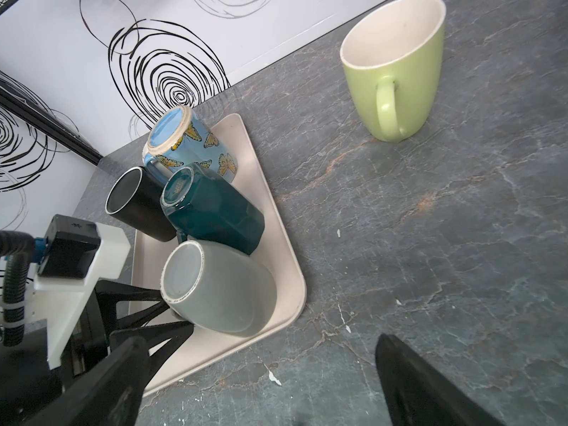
<question>Estimate the distance from the camera to the mug located at (x=219, y=287). Report lengths in centimetres.</question>
<answer>19.8</answer>
<question>Less than 48 cm between the lens and the spot at (x=364, y=325)? True or false?</question>
<answer>true</answer>
<question>what is distance of the spot at (x=9, y=126) to the camera
Report lengths in centimetres.</question>
<answer>59.6</answer>
<question>The mug located at (x=219, y=287) is how far from the spot at (x=433, y=263) (centimetres)?</question>
<answer>18.5</answer>
